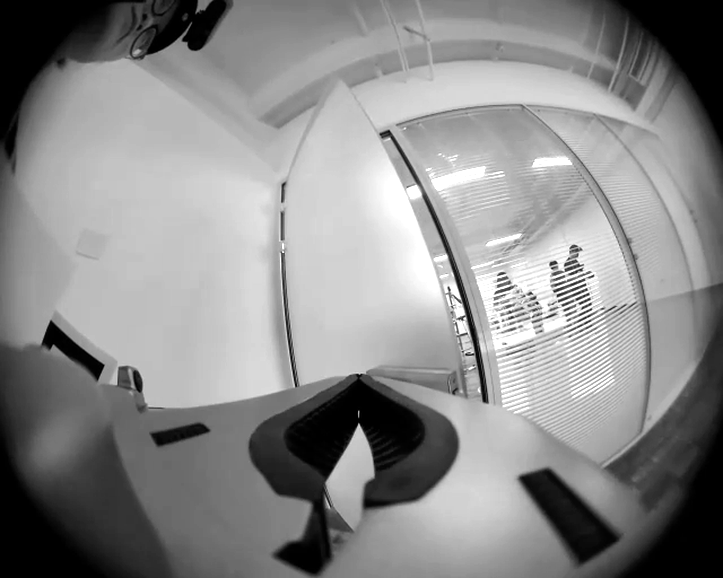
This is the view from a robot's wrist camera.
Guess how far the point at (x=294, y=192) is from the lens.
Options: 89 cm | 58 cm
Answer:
89 cm
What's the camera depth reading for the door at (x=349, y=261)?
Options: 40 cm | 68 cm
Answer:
40 cm
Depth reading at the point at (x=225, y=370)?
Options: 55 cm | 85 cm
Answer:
55 cm
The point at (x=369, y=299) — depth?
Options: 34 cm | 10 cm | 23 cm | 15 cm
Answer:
34 cm
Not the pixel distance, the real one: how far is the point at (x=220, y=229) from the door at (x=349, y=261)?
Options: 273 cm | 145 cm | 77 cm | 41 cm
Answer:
77 cm
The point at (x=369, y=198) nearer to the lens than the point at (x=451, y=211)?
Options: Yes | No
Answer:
Yes
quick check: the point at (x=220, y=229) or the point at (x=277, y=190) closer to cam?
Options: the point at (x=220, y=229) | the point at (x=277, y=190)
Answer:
the point at (x=220, y=229)
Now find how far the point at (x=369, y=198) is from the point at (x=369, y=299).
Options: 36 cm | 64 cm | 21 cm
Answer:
21 cm
